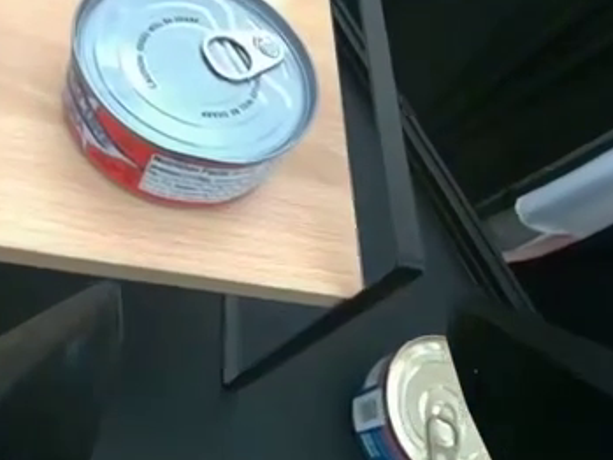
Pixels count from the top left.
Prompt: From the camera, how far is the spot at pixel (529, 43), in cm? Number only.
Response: 127.2

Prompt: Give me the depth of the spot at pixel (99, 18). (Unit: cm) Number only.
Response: 17.4

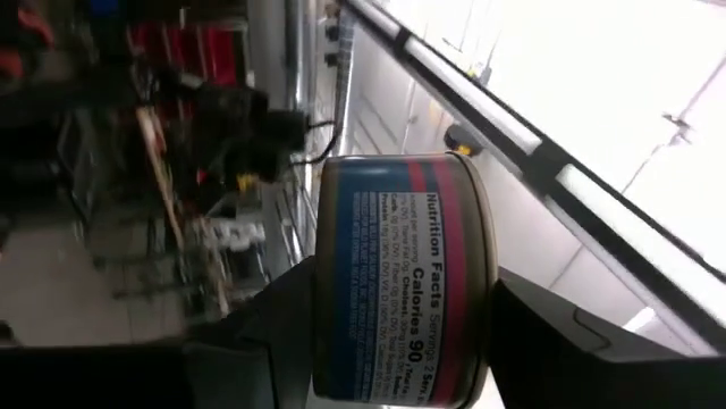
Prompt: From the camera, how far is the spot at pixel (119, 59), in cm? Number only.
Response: 64.9

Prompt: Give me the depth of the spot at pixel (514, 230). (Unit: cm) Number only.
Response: 231.7

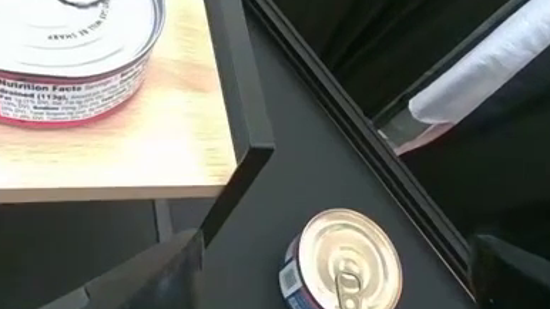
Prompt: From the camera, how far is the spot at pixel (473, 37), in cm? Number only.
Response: 118.5

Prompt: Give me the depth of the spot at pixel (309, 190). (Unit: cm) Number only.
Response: 40.0

